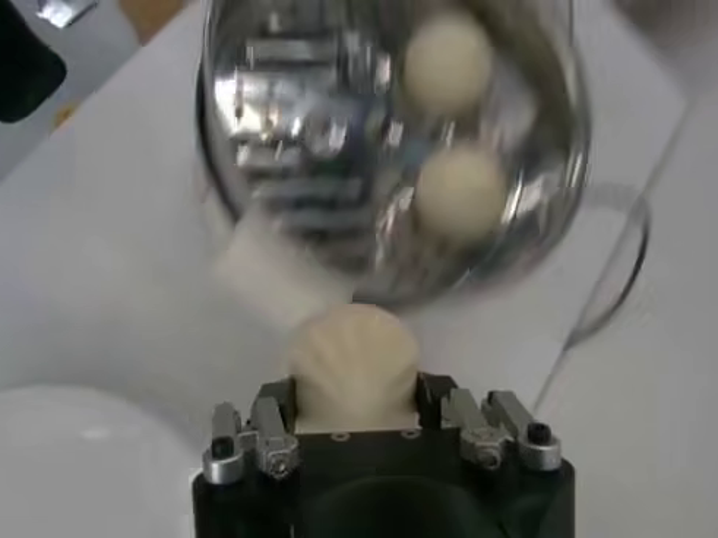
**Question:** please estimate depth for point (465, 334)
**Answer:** 58.6cm

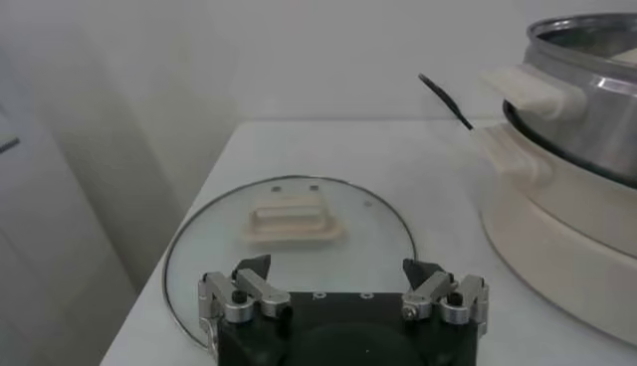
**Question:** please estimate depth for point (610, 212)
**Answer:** 24.8cm

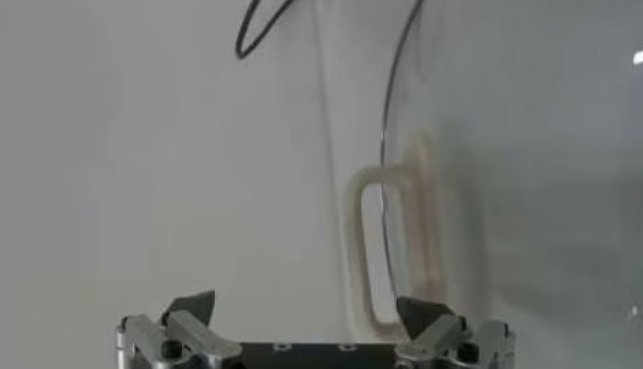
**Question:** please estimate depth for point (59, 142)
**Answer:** 52.5cm

